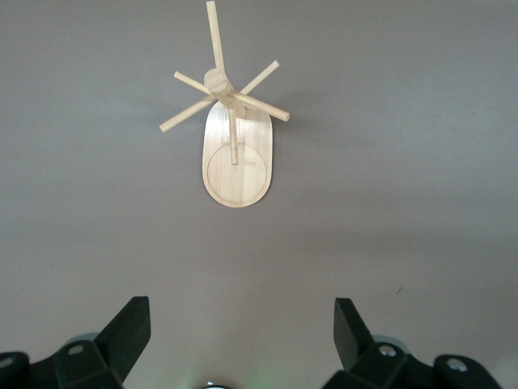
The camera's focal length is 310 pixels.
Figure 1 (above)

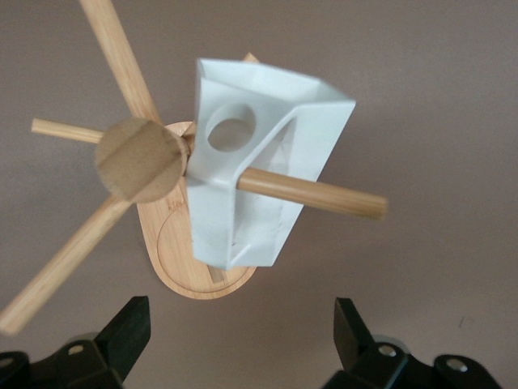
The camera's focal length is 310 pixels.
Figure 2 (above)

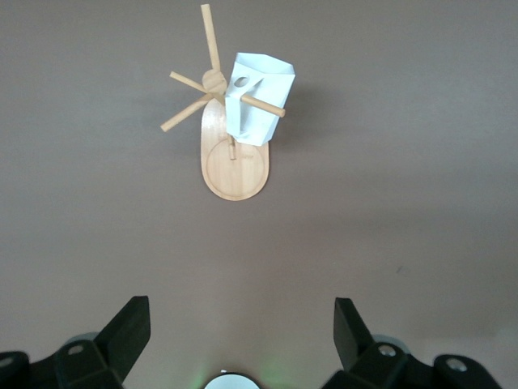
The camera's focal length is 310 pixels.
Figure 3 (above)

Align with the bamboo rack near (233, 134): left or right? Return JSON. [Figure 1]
{"value": "left"}
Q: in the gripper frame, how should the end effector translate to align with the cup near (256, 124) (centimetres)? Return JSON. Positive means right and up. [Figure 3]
{"right_cm": 0.3, "up_cm": 13.6}
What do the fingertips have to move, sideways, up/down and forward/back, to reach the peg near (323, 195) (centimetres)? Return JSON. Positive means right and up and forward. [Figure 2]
{"right_cm": 3.3, "up_cm": 6.7, "forward_cm": -4.7}
